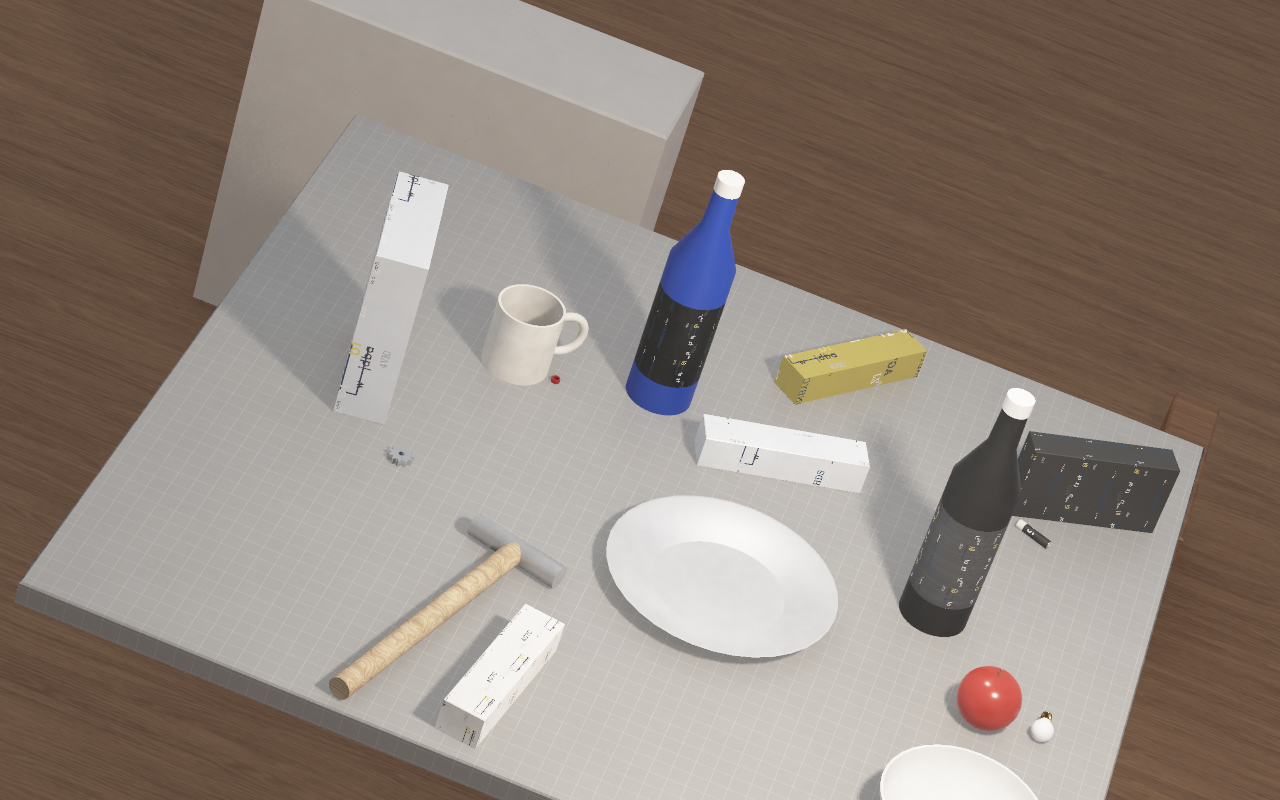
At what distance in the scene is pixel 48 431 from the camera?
17.315 feet

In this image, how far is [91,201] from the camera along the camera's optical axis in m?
5.727

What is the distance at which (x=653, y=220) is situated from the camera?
5501 mm

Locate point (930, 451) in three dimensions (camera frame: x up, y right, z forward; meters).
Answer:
(-0.058, 0.330, 4.285)

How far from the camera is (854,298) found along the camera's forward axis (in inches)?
238.72

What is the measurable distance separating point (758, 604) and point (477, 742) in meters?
0.423

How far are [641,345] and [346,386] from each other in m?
0.352

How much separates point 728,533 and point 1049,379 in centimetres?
205.8

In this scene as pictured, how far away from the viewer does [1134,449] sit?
166.41 inches

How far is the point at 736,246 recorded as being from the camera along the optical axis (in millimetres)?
6092

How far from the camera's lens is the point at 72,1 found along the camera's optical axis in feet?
20.152

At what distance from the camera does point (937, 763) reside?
3816mm

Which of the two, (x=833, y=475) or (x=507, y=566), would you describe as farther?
(x=833, y=475)

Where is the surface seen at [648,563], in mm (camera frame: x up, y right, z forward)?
(-172, 9, 3985)

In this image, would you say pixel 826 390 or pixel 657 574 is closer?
pixel 657 574

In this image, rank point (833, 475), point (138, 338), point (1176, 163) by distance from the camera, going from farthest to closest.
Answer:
point (1176, 163) → point (138, 338) → point (833, 475)

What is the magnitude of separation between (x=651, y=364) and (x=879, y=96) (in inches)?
97.77
